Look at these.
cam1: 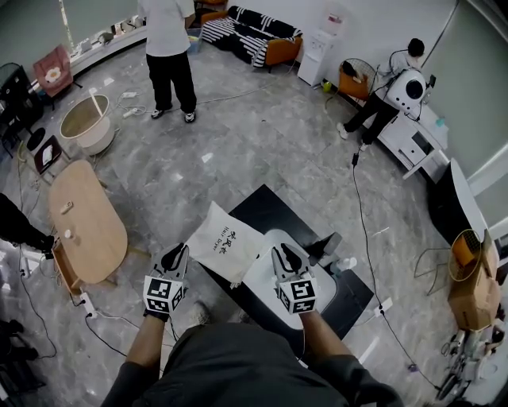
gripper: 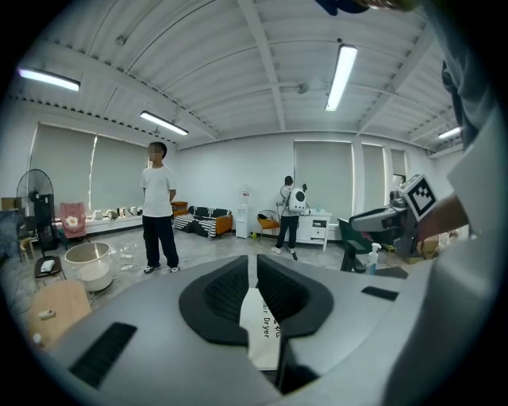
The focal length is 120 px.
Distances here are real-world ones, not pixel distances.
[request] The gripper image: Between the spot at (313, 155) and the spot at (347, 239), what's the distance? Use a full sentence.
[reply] The direct distance between the spot at (313, 155) and the spot at (347, 239) works out to 2.09 metres.
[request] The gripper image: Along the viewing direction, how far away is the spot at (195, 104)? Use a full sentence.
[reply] The spot at (195, 104) appears at a camera distance of 1.88 metres.
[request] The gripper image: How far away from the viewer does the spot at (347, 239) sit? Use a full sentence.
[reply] The image puts the spot at (347, 239) at a depth of 1.98 metres.
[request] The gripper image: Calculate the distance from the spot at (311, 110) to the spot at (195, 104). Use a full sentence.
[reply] Measured in 3D, the distance from the spot at (311, 110) to the spot at (195, 104) is 2.35 metres.
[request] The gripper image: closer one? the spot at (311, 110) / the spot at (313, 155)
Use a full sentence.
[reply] When the spot at (311, 110) and the spot at (313, 155) are compared by distance to the camera, the closer is the spot at (311, 110).
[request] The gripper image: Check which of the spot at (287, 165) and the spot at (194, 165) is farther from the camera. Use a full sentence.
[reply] From the camera's viewpoint, the farther of the spot at (287, 165) and the spot at (194, 165) is the spot at (194, 165).
